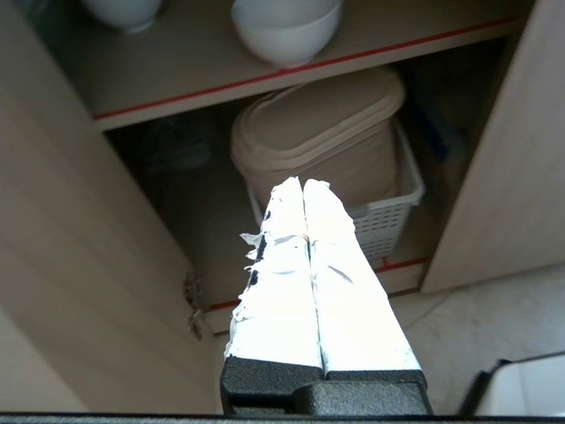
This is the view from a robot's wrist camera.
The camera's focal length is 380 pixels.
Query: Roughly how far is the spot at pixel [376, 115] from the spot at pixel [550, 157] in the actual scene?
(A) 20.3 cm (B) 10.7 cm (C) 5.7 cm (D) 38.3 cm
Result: A
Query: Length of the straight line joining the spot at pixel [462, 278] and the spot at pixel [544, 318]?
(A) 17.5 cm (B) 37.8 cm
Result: A
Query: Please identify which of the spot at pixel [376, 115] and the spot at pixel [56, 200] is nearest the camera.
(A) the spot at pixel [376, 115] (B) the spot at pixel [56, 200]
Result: B
